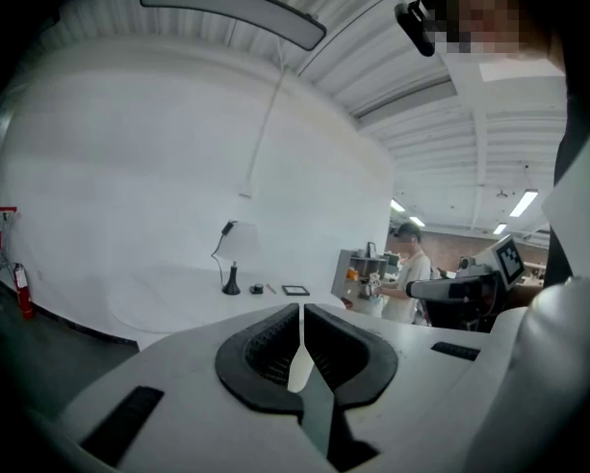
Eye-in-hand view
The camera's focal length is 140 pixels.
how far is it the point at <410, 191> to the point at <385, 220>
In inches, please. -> About 70.6 inches.
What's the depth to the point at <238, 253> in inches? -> About 24.7 inches.
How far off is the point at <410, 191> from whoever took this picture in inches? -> About 108.9 inches.
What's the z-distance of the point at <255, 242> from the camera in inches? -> About 28.2 inches.
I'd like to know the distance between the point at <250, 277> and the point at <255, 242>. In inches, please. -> About 14.5 inches.
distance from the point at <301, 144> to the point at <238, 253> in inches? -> About 40.6 inches.
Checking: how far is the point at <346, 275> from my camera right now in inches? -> About 55.4 inches.
